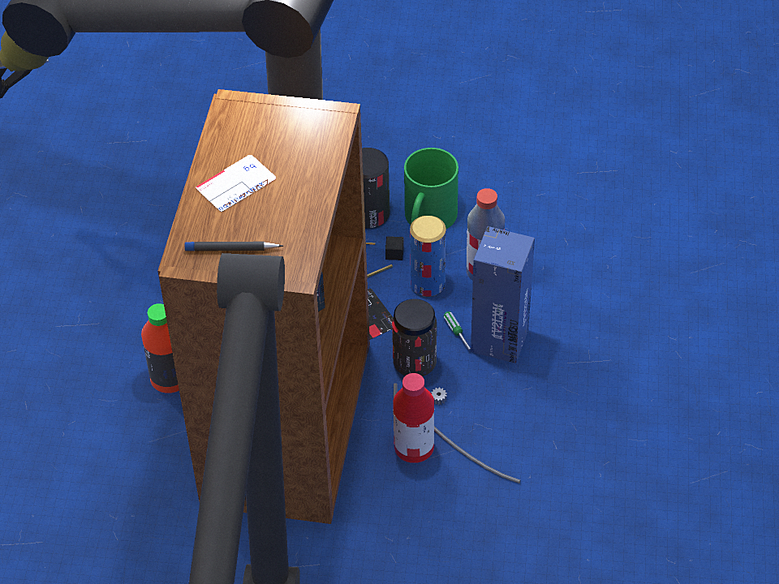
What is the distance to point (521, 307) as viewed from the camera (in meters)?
2.60

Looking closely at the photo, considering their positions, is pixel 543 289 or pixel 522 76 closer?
pixel 543 289

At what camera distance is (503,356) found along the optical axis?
2676 mm

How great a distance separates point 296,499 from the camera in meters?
2.47

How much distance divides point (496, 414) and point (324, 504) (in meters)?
0.31

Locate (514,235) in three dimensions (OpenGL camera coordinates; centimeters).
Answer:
(17.7, 7.9, -255.8)

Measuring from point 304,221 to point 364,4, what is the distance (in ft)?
3.54

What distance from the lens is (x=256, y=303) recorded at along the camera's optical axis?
1.94 meters

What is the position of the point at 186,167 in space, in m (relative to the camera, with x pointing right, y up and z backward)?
(-0.330, 0.202, -2.943)

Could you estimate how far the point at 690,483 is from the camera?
254.1cm

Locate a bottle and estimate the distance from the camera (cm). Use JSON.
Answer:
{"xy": [159, 350], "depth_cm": 257.7}

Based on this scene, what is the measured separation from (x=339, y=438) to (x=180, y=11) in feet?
2.09

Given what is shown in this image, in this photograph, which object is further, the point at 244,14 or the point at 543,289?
the point at 543,289

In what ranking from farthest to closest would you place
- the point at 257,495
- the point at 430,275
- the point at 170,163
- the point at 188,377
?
the point at 170,163
the point at 430,275
the point at 188,377
the point at 257,495

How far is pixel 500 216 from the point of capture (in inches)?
105.79

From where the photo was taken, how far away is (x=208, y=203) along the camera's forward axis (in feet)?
7.26

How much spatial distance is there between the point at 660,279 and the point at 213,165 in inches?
32.78

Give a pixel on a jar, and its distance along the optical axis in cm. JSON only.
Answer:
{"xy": [414, 337], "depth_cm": 258.9}

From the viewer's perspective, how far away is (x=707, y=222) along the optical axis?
9.347 ft
